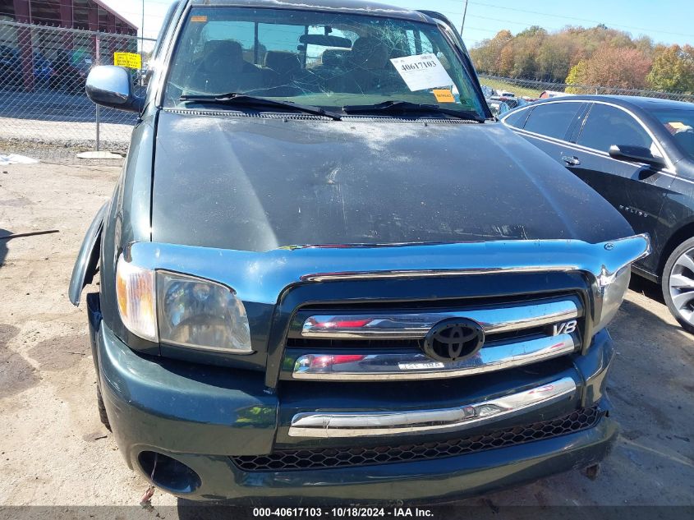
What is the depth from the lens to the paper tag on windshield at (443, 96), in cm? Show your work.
Edge pixels: (431, 91), (455, 100)
True size across the line of sight ≈ 15.0 cm
Size in pixels = sqrt((455 - 431)^2 + (100 - 91)^2) = 26 px
Focal length ≈ 560 px
Distance from the camera = focal length * true size / size in pixels = 560 * 15.0 / 26 = 323.1 cm
